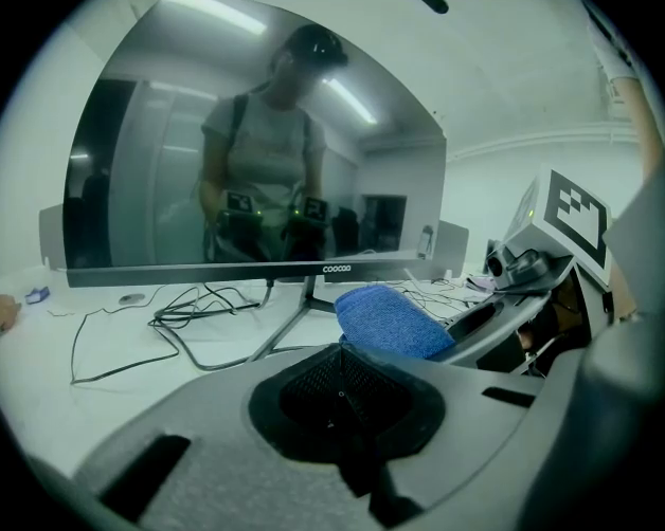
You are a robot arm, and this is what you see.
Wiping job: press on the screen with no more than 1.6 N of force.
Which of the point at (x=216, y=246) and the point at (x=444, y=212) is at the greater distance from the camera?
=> the point at (x=444, y=212)
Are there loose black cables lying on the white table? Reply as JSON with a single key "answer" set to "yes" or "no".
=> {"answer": "yes"}
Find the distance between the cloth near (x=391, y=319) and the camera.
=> 114 mm
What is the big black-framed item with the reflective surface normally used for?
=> Displaying images from a computer
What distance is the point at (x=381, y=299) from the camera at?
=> 128 mm
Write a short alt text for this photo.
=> Gripper view of a desk with a reflective monitor
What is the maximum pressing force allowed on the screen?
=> 1.6 N
